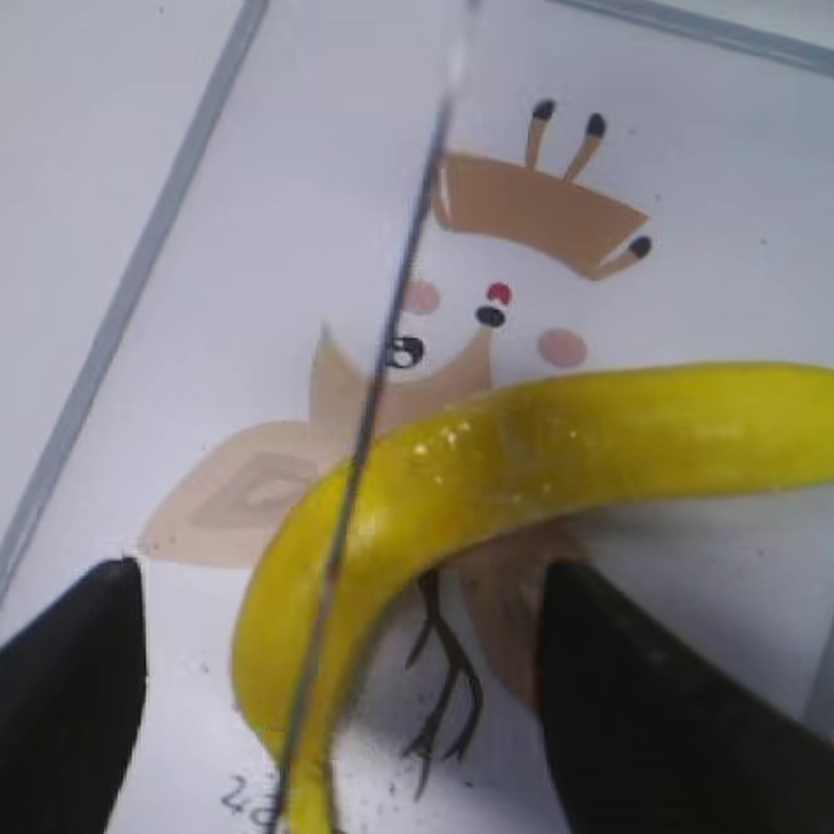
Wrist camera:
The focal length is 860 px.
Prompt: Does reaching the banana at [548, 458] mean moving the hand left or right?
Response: right

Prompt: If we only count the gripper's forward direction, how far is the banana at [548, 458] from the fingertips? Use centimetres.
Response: 8.0

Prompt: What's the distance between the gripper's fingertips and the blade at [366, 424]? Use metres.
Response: 0.121

